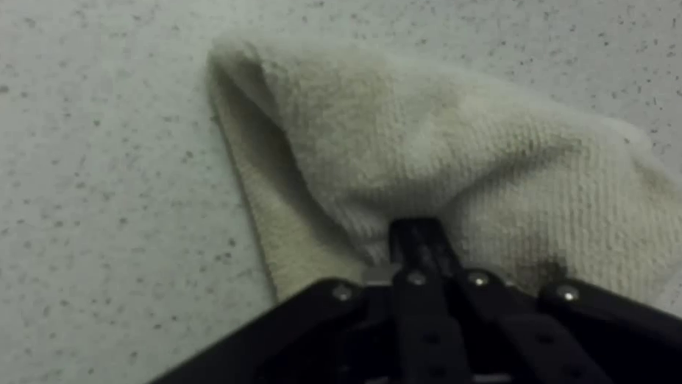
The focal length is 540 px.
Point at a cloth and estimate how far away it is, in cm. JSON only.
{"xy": [503, 162], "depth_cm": 14.5}
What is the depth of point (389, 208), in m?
0.154
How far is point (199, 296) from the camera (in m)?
0.165
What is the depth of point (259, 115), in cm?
16.3
